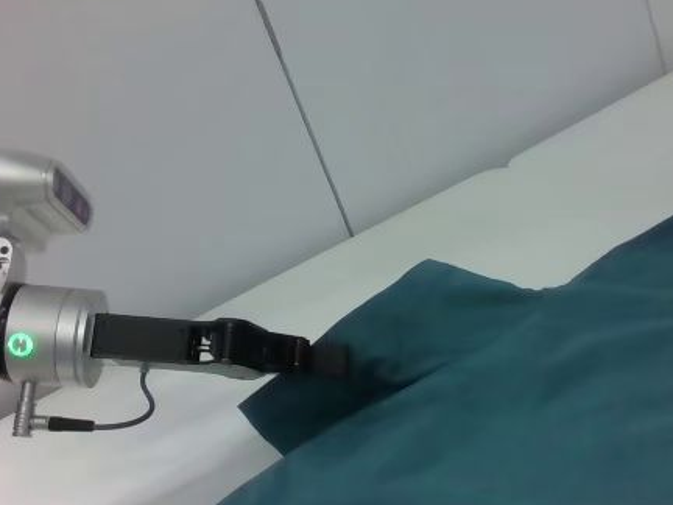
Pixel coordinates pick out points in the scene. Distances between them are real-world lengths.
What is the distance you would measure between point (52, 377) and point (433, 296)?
0.238 metres

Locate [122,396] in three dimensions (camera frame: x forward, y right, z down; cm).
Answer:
(75.9, -17.1, 11.5)

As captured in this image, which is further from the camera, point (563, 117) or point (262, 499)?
point (563, 117)

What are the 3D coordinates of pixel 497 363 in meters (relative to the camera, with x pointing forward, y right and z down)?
(0.544, 0.093, 0.065)

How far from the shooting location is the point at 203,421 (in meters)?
0.657

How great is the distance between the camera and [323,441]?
53.8cm

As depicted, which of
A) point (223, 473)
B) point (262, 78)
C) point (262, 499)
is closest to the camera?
point (262, 499)

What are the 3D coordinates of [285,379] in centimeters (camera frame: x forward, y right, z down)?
(58.1, -3.1, 7.8)

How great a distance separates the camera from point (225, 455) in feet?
1.961

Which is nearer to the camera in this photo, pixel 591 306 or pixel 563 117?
pixel 591 306

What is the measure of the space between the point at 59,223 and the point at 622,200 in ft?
1.378

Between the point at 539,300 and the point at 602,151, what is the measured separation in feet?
0.994

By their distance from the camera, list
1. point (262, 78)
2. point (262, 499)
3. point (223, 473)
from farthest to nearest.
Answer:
point (262, 78), point (223, 473), point (262, 499)

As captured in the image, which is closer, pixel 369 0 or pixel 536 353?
pixel 536 353

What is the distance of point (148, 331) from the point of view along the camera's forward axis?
0.515m

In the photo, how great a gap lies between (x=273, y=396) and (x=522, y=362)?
0.156 m

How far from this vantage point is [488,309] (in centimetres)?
61.4

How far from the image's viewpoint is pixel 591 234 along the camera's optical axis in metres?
0.689

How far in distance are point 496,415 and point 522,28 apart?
55.4cm

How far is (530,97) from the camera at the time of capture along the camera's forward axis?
0.966m

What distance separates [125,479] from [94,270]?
284mm

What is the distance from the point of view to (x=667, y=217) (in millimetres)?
663

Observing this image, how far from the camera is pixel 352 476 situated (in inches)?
19.58
